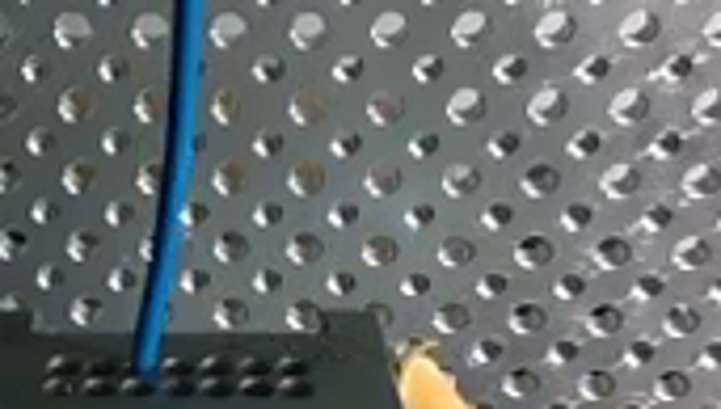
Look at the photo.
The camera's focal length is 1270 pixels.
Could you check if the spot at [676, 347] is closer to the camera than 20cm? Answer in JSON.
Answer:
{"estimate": false}
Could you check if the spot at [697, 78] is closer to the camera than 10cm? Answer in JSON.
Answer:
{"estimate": false}
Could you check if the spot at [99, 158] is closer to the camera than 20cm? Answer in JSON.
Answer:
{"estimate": false}
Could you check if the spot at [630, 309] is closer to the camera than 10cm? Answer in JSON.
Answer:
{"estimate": false}
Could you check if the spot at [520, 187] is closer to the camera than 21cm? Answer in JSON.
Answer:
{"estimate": false}
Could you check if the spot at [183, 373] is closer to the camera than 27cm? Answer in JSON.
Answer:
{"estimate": true}
